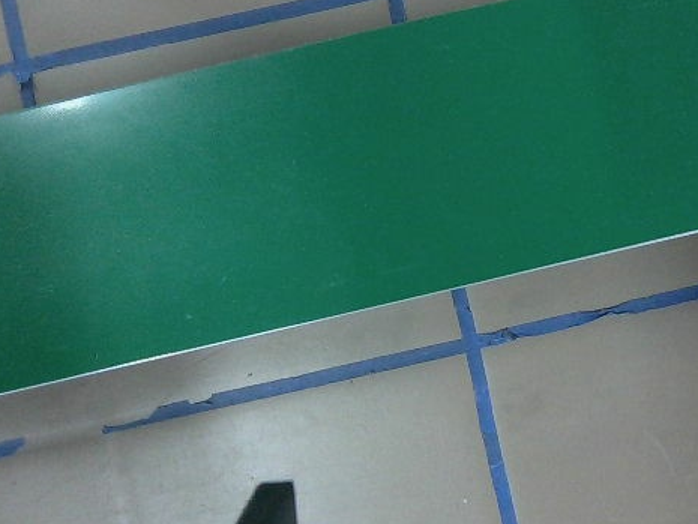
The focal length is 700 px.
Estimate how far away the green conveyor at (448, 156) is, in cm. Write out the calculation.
Actual span ≈ 14.6 cm
Endpoints: (418, 23), (477, 279)
Span in the image = √((477 - 418)² + (279 - 23)²) = 263 px
Depth = focal length · actual span / span in the image = 700 · 14.6 / 263 = 38.9 cm
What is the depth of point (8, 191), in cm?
38.3
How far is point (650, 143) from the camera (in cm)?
39.3
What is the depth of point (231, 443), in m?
0.47
